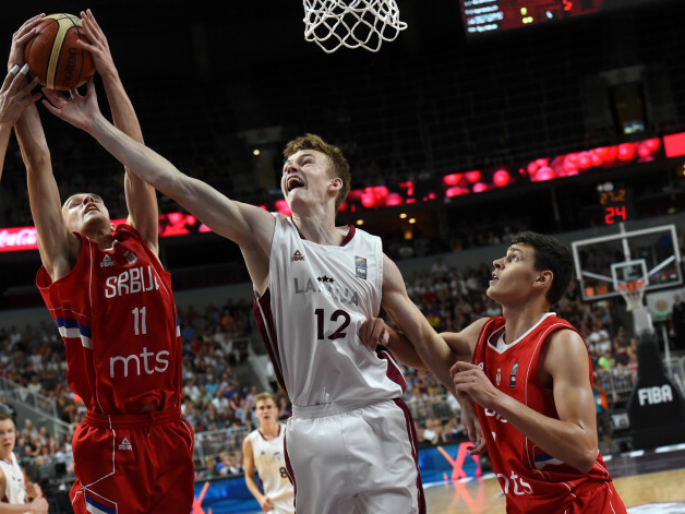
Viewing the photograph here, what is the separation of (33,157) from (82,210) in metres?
0.34

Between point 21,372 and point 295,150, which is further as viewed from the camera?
point 21,372

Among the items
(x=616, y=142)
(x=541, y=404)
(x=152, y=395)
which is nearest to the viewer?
(x=541, y=404)

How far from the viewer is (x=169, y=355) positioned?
382 centimetres

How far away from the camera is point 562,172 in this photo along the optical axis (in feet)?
68.8

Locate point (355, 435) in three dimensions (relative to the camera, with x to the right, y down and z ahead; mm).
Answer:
(49, 702, 3241)

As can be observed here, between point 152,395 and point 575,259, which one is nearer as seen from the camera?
point 152,395

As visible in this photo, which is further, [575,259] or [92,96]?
[575,259]

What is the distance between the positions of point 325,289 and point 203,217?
1.87ft

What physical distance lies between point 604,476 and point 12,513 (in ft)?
15.5

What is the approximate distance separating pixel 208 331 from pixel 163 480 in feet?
58.0

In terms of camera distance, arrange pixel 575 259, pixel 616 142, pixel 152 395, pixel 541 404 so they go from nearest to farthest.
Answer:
pixel 541 404, pixel 152 395, pixel 575 259, pixel 616 142

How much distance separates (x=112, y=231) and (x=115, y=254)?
0.16m

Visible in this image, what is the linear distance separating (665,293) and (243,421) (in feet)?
33.9

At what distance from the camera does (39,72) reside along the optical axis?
3485mm

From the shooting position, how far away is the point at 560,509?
122 inches

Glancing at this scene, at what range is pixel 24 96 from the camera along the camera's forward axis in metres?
3.57

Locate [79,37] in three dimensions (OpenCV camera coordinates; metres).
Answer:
(-1.13, -0.94, 3.53)

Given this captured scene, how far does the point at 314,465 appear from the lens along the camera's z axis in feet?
10.6

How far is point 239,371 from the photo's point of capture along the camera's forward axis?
20206 millimetres

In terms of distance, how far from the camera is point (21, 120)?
380 cm

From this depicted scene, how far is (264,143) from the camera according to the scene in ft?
79.6

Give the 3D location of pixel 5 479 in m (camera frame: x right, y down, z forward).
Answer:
(-2.76, 1.83, 6.75)
